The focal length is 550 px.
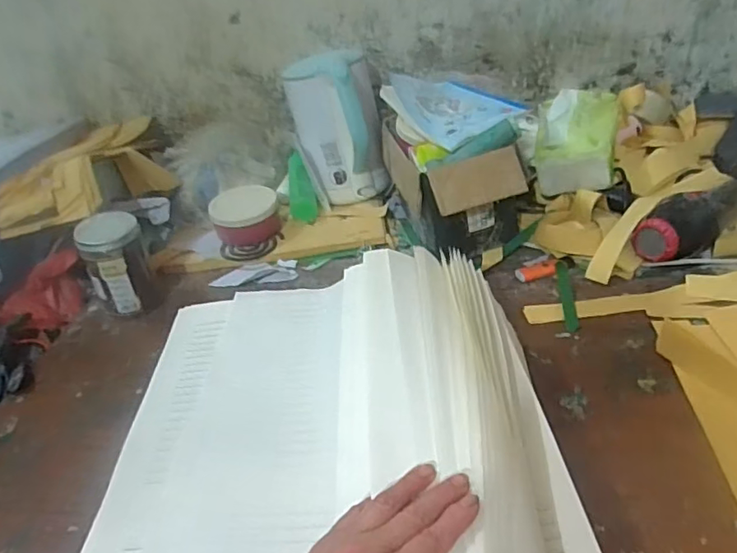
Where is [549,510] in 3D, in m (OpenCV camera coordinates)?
(0.125, 0.162, 0.380)

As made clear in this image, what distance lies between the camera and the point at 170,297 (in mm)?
858

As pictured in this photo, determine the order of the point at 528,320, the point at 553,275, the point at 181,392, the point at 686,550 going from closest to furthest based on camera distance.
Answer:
the point at 686,550
the point at 181,392
the point at 528,320
the point at 553,275

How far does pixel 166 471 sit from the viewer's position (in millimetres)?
454

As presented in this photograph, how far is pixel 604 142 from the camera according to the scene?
797 millimetres

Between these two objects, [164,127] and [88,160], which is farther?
[164,127]

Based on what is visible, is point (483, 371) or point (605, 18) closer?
point (483, 371)

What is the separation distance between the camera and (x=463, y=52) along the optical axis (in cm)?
100.3

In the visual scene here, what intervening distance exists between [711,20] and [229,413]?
1.005m

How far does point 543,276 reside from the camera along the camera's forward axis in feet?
2.583

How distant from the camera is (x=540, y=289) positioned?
768 mm

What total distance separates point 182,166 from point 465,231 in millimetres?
574

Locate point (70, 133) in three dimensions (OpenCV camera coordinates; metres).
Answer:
(-0.631, -0.302, 1.161)

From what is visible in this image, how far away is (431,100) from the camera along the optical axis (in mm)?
883

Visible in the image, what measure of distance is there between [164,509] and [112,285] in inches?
17.68

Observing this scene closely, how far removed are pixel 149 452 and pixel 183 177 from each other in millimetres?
674

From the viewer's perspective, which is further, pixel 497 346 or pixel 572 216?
pixel 572 216

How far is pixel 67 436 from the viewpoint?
62.9 cm

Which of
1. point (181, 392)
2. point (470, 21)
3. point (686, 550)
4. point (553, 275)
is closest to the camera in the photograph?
point (686, 550)

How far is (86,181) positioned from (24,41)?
1.641 feet

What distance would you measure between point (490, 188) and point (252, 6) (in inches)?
23.51

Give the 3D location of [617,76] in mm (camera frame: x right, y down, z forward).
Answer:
(455, -366, 1004)

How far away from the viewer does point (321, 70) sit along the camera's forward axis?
0.850 metres
